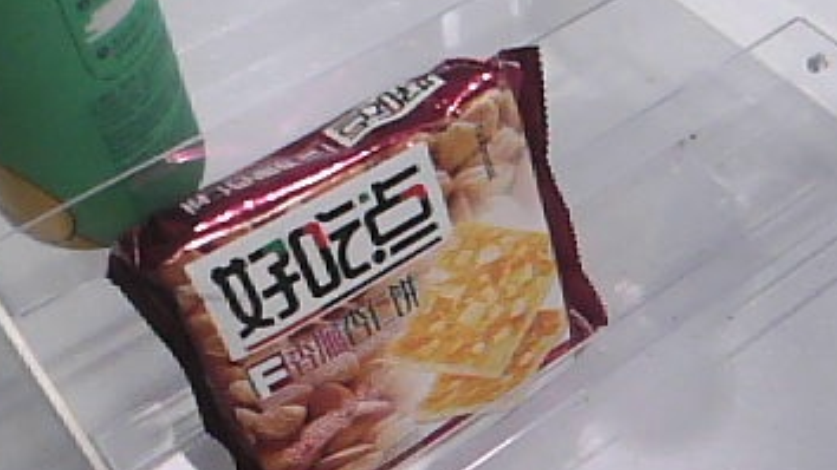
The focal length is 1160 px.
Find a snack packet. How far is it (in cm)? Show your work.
Pixel: (360, 291)
Edges: (197, 390), (555, 187)
Size in pixels = √((555 - 197)² + (390 - 187)²) = 412 px
Actual size ≈ 13.4 cm
Distance from the camera = focal length · actual size / size in pixels = 1160 · 13.4 / 412 = 37.7 cm
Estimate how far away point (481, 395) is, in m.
0.406
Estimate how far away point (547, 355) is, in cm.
41.6
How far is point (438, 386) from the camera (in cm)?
39.0
